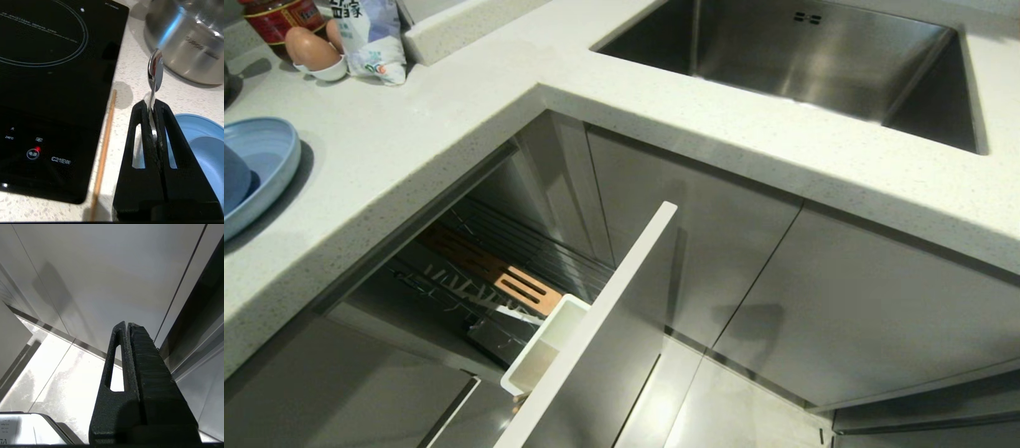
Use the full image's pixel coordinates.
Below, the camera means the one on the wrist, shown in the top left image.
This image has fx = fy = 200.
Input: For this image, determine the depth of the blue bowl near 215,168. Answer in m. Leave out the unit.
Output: 0.284
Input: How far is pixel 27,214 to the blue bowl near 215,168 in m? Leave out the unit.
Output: 0.253
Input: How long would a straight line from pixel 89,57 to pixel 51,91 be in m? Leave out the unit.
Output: 0.100
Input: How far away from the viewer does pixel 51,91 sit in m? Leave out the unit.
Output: 0.306
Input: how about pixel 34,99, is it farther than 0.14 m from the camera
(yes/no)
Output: yes
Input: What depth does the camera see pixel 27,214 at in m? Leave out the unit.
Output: 0.223
